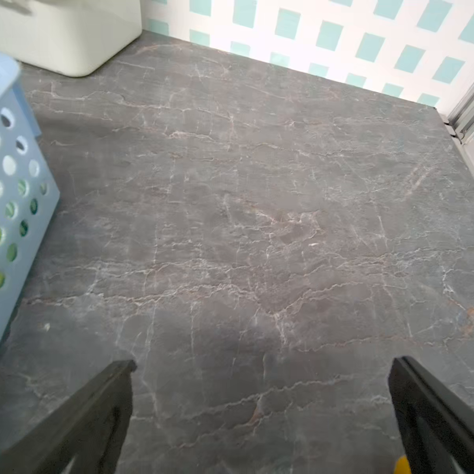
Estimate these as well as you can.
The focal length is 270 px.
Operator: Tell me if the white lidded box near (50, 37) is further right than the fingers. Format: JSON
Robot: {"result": false}
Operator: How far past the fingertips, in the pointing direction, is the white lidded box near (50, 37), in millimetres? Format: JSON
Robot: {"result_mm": 226}
